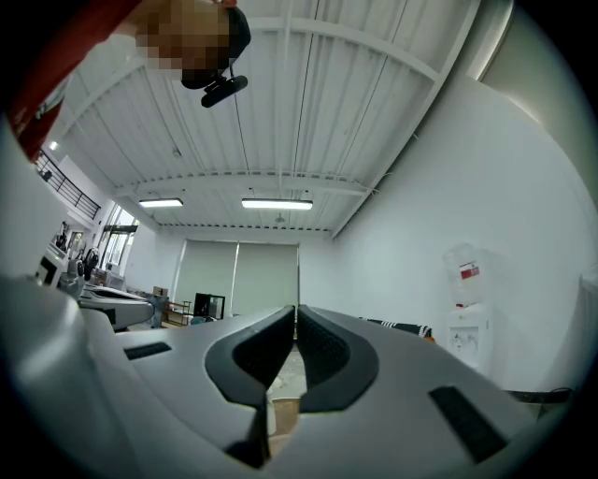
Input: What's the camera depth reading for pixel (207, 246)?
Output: Estimated at 11.3 feet.
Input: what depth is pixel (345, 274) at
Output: Looks like 10.2 feet.
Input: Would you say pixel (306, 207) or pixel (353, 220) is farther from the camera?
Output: Pixel (353, 220) is deeper.
